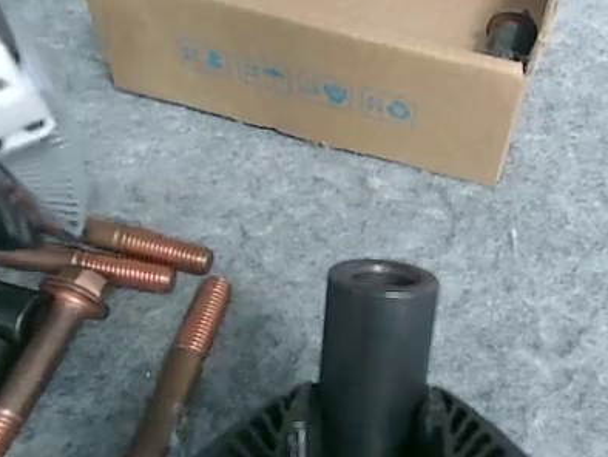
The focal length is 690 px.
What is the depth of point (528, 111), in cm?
27.4
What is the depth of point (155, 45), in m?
0.240
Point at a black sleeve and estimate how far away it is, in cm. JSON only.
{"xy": [380, 349], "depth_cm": 10.5}
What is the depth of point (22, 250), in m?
0.210
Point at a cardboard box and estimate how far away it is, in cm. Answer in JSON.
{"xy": [309, 71], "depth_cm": 22.8}
